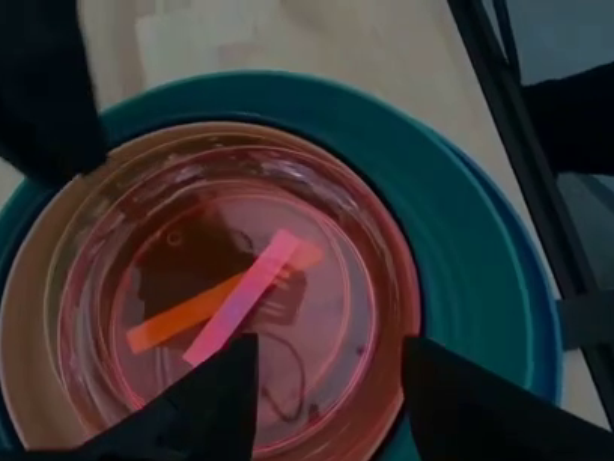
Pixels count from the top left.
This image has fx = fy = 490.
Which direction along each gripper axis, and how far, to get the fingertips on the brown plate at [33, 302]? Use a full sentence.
Using the gripper's own axes, the move from the fingertips to the brown plate at [33, 302] is 5.2 inches to the left, 1.3 inches down and 4.4 inches forward.
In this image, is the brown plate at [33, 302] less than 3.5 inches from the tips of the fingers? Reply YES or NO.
NO
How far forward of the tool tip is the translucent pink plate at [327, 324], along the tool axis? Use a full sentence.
Counting only the direction the gripper points, the translucent pink plate at [327, 324] is ahead of the jaw tips by 4.0 inches.
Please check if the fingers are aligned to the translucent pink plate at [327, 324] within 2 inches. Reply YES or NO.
YES
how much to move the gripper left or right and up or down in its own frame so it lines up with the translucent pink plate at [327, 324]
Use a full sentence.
The in-plane displacement from the gripper axis to the translucent pink plate at [327, 324] amounts to 0.2 inches to the right and 1.6 inches down.
